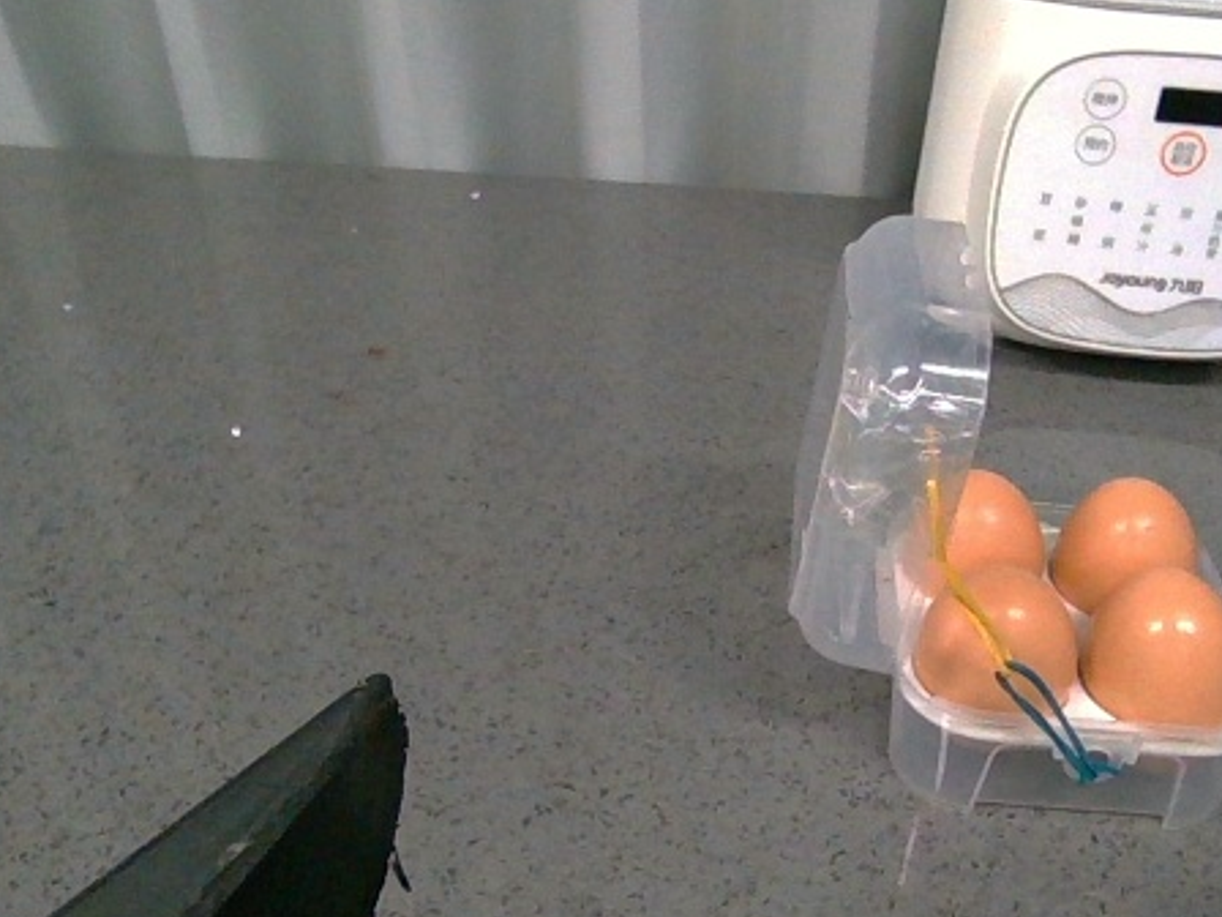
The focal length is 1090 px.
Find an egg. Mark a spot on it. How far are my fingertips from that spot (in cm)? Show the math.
Where the fingertips would meet: pixel (844, 718), depth ≈ 10.2 cm
Egg: pixel (1166, 637), depth ≈ 27.6 cm
Forward = object depth - fingertip depth = 27.6 - 10.2 = 17.4 cm
Right of the fingertips ≈ 9.7 cm
Down from the fingertips ≈ 1.6 cm
Distance = sqrt(forward^2 + right^2 + down^2) = sqrt(17.4^2 + 9.7^2 + 1.6^2) = 20.0 cm
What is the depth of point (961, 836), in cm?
29.0
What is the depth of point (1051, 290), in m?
0.505
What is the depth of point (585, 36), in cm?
71.2
